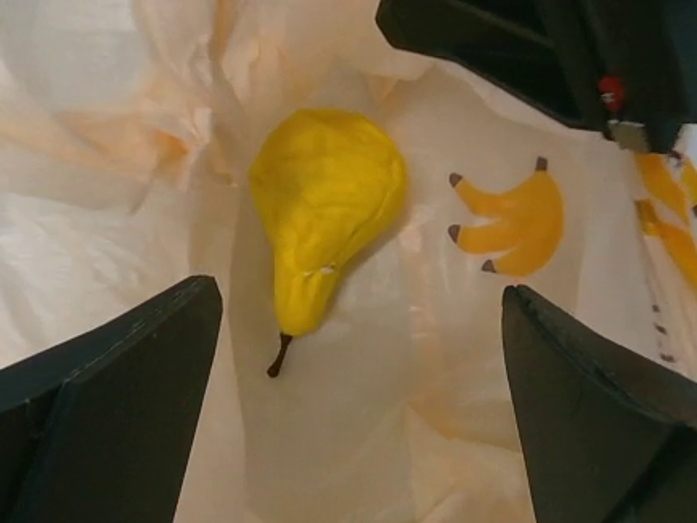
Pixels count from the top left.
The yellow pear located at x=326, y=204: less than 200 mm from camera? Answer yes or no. No.
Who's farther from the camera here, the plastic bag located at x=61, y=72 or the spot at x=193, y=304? plastic bag located at x=61, y=72
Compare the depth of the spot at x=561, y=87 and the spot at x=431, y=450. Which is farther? spot at x=431, y=450
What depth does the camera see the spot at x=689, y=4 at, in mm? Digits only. 89
